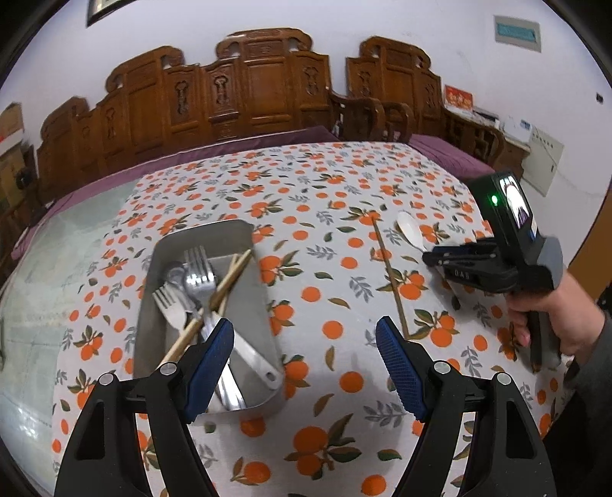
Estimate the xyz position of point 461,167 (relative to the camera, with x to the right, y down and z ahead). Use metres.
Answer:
(0.703, -0.416, 0.828)

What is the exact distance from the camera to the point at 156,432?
0.043 metres

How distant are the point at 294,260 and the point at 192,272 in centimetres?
12.5

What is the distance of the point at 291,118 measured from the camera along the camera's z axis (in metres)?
1.098

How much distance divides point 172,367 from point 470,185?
241mm

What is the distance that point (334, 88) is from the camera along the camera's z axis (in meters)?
1.098

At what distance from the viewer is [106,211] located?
1.369ft

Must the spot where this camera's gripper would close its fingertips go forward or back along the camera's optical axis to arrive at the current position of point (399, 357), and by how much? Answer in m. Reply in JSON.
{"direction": "back", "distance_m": 0.044}

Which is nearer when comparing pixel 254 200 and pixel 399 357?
pixel 399 357

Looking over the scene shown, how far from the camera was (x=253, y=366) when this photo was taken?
0.182m

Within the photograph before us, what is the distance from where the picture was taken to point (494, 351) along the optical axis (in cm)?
18.9

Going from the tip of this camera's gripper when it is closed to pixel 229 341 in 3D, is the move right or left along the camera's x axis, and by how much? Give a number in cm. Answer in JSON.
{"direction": "left", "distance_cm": 3.9}

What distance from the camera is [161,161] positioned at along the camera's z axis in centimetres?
94.7

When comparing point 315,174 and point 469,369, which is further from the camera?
point 315,174

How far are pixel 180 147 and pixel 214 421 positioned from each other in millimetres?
1306

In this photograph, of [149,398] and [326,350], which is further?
[326,350]

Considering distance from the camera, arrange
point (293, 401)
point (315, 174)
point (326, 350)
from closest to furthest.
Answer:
point (293, 401), point (326, 350), point (315, 174)

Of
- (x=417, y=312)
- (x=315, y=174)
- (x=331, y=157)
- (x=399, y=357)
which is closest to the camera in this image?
(x=399, y=357)

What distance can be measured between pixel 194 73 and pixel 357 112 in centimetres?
89.2

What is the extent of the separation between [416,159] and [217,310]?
630 mm

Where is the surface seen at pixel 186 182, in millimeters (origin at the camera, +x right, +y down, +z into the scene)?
(-279, -182, 479)

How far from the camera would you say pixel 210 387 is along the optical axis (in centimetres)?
8.0

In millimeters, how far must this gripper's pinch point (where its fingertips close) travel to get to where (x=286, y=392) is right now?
96

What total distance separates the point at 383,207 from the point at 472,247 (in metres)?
0.180

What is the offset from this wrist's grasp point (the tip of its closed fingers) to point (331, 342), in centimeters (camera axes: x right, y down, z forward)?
(2.5, 4.4, 8.5)

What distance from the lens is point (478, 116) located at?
1.132 meters

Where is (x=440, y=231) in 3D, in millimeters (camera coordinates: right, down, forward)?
(220, -47, 339)
